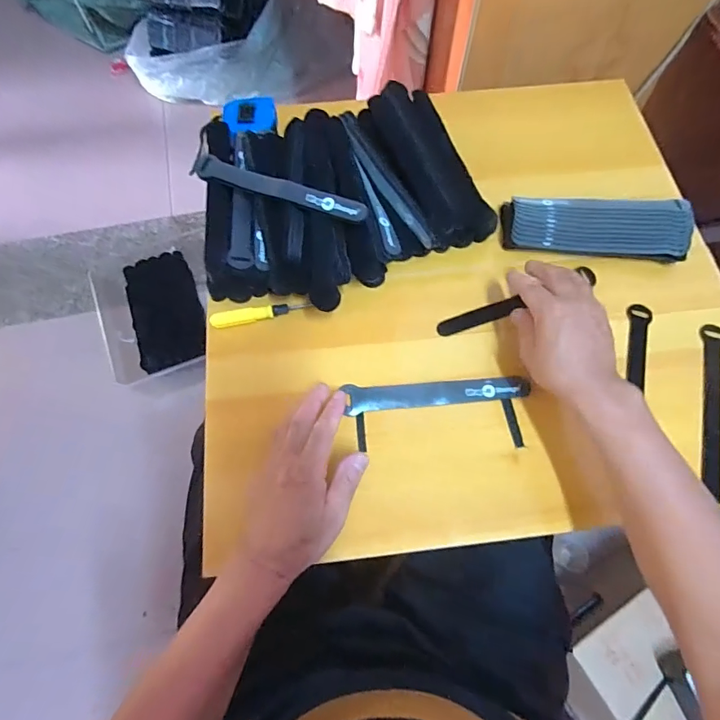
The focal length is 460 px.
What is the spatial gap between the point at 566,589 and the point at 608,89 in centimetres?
80.1

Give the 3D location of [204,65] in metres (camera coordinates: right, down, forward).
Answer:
(-0.418, -0.788, 1.227)

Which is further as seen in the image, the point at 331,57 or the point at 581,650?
the point at 331,57

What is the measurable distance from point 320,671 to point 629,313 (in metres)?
0.502

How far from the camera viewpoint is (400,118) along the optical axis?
53.7 centimetres

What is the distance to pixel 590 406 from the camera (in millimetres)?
374

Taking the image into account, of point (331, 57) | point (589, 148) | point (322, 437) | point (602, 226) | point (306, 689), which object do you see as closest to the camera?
point (322, 437)

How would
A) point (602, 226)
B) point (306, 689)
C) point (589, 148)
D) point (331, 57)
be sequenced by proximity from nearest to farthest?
point (306, 689), point (602, 226), point (589, 148), point (331, 57)

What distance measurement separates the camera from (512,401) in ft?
1.582

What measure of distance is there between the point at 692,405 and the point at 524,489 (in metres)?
0.209

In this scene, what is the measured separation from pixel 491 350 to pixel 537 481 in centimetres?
14.2

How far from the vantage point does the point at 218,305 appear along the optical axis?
0.530 meters

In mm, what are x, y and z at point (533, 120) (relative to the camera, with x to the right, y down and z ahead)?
(251, -344, 660)

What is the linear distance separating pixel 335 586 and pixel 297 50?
4.674ft

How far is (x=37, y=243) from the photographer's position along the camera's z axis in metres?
1.147

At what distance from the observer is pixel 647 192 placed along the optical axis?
1.941ft

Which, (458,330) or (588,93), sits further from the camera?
(588,93)

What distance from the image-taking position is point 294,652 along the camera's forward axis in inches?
18.17

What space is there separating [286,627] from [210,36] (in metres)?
1.419

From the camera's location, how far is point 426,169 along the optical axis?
0.522m

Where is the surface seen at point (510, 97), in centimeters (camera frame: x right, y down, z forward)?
(22.3, -38.9, 68.0)

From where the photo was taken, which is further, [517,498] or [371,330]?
[371,330]

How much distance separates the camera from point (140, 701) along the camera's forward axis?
0.329 metres
